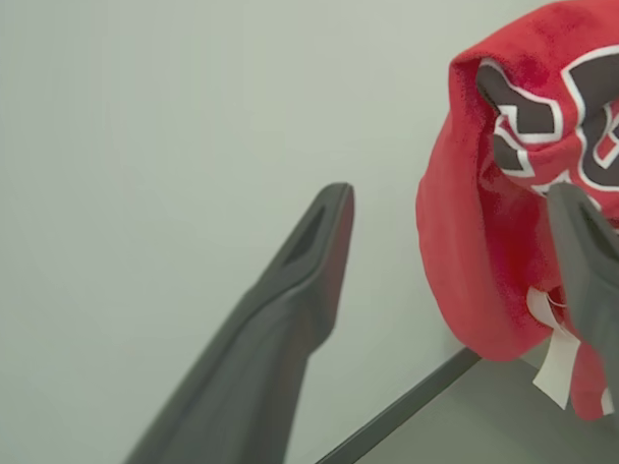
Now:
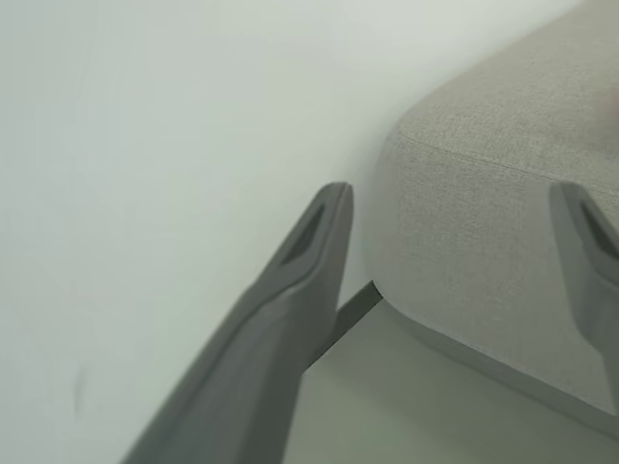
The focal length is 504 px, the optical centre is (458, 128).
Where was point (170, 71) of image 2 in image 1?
[359, 168]
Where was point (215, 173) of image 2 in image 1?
[383, 236]
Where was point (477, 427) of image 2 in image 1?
[580, 460]
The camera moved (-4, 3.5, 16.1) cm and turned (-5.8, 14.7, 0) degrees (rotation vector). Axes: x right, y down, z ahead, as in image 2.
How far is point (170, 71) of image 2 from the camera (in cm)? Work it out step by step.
In image 1: (359, 168)
Lens distortion: small
Without the rotation = (359, 168) rotated by (5.8, -14.7, 0) degrees = (215, 118)
Disparity in y = 118 - 71 = 47 px
Pixels from centre = 118 - 128 = -10 px
Depth = (focal length * move down - pixels from centre * move ahead) / disparity = (504 * 3.5 - (-10) * 16.1) / 47 = (1764 - (-161)) / 47 = 1925 / 47 = 41.0 cm
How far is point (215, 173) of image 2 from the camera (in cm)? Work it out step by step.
In image 1: (383, 236)
Lens distortion: small
Without the rotation = (383, 236) rotated by (5.8, -14.7, 0) degrees = (245, 189)
Disparity in x = 245 - 215 = 30 px
Pixels from centre = 245 - 458 = -213 px
Depth = (focal length * move right - pixels from centre * move ahead) / disparity = (504 * (-4) - (-213) * 16.1) / 30 = (-2016 - (-3429.3)) / 30 = 1413.3 / 30 = 47.1 cm
